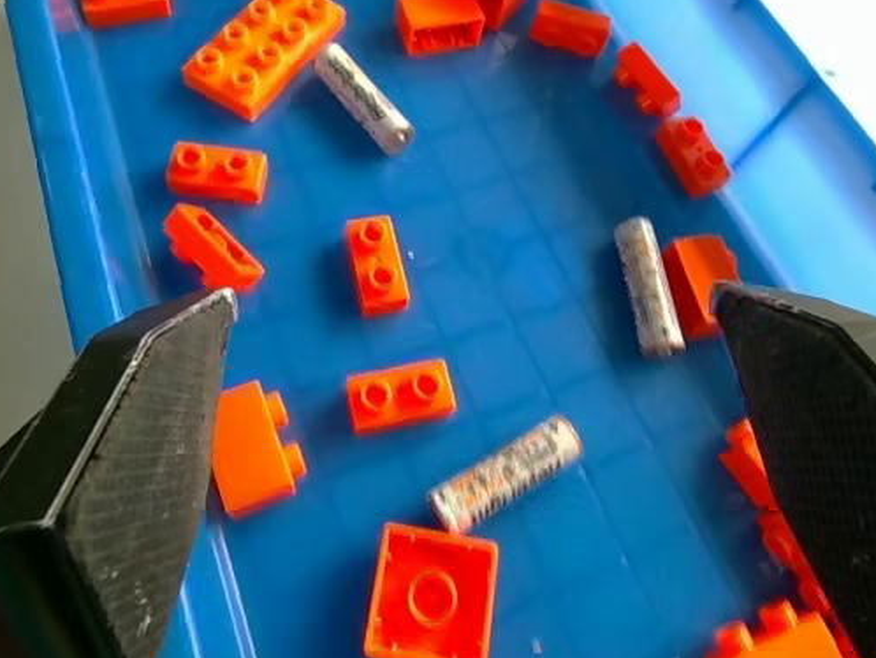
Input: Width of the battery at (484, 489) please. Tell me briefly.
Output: About 0.013 m.
